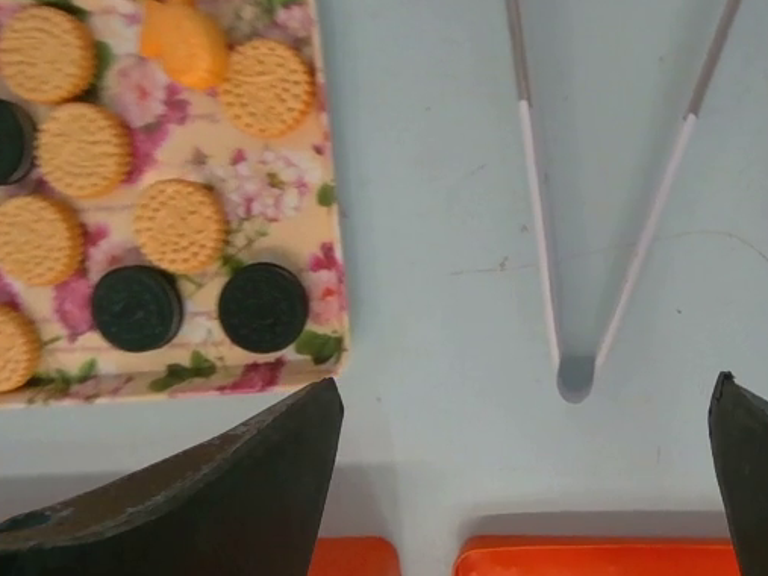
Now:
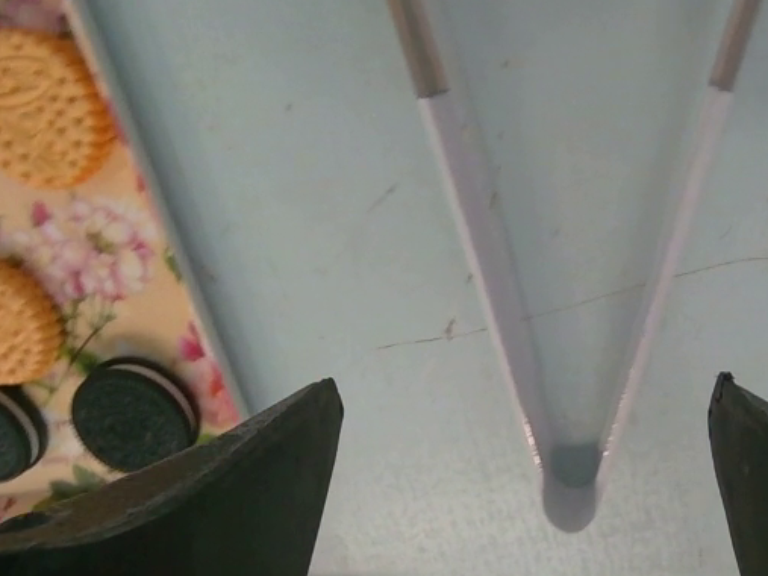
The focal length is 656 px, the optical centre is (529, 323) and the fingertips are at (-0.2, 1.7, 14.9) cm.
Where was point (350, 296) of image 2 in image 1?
[440, 234]
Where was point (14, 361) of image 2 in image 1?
[190, 253]
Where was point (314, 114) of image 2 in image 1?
[444, 112]
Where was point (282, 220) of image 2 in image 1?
[405, 178]
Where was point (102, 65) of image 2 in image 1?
[322, 65]
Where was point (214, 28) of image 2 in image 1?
[393, 56]
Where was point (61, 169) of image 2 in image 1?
[274, 123]
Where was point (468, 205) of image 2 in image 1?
[538, 176]
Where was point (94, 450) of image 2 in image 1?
[226, 327]
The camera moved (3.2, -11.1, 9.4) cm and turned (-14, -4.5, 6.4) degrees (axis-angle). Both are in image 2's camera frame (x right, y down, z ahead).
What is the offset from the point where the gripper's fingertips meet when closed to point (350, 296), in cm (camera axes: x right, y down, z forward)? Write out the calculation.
In image 1: (440, 234)
Lens distortion: small
Without the rotation = (440, 234) rotated by (14, 4.5, -6.4) degrees = (469, 72)
Shift in y = 72 - 296 = -224 px
Pixels from centre = 72 - 323 = -251 px
Depth = (focal length * move down - pixels from centre * move ahead) / shift = (656 * (-11.1) - (-251) * 9.4) / (-224) = (-7281.6 - (-2359.4)) / (-224) = -4922.2 / (-224) = 22.0 cm
Right of the camera = (x - centre x) * depth / focal length = (350 - 529) * 22.0 / 656 = -6.0 cm
Down from the camera = (y - centre y) * depth / focal length = (296 - 323) * 22.0 / 656 = -0.9 cm
Offset = (right, down, depth) - fingertips = (-6.0, -0.9, 22.0) - (-0.2, 1.7, 14.9) = (-5.8, -2.6, 7.1) cm
Between the fingers? no
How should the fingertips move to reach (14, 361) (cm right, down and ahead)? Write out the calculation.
In image 1: (190, 253)
Lens distortion: small
Without the rotation = (190, 253) rotated by (14, 4.5, -6.4) degrees = (223, 126)
Shift in y = 126 - 361 = -235 px
Pixels from centre = 126 - 323 = -197 px
Depth = (focal length * move down - pixels from centre * move ahead) / shift = (656 * (-11.1) - (-197) * 9.4) / (-235) = (-7281.6 - (-1851.8)) / (-235) = -5429.8 / (-235) = 23.1 cm
Right of the camera ~ -18.4 cm
Down from the camera ~ 1.4 cm
Offset = (right, down, depth) - fingertips = (-18.4, 1.4, 23.1) - (-0.2, 1.7, 14.9) = (-18.2, -0.3, 8.2) cm
Between the fingers? no
